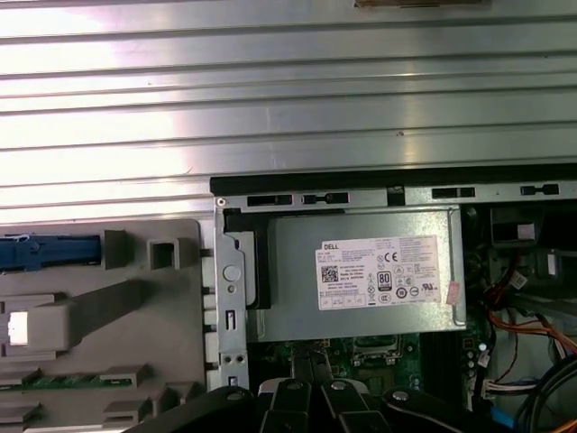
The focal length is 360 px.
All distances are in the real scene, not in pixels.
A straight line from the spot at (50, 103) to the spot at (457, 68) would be 0.446 m long.
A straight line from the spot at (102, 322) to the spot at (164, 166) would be 0.170 m long.
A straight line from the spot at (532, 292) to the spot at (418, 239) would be 0.236 m long.
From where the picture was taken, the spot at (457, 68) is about 0.390 m away.
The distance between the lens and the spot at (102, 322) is 0.287 m.
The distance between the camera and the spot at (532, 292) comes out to 0.370 m.
